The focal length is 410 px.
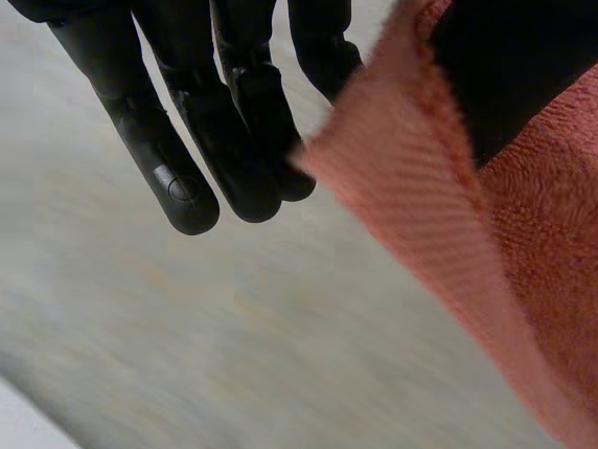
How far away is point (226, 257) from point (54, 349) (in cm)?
24.9

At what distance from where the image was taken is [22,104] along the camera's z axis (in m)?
0.563

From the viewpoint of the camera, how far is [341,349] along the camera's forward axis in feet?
1.683

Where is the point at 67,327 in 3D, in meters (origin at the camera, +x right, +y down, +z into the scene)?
(-0.299, 0.133, 0.528)

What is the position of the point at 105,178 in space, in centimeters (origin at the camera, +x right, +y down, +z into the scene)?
(-26.0, -6.2, 55.0)

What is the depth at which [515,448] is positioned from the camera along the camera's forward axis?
0.489 metres

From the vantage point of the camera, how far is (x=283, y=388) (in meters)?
0.509

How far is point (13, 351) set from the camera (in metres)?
0.525

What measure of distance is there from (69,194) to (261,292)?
0.290 m

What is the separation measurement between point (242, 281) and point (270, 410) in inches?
6.47

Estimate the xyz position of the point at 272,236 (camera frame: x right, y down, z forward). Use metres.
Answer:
(-0.035, 0.015, 0.534)

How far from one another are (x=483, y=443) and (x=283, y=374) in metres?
0.257

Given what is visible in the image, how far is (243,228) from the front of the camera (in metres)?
0.536

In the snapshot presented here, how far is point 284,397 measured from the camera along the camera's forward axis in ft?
1.666

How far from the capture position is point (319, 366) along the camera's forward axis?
0.511 m

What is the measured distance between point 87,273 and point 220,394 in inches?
9.16

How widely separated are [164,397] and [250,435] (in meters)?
0.118

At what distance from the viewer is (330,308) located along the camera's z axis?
1.705ft
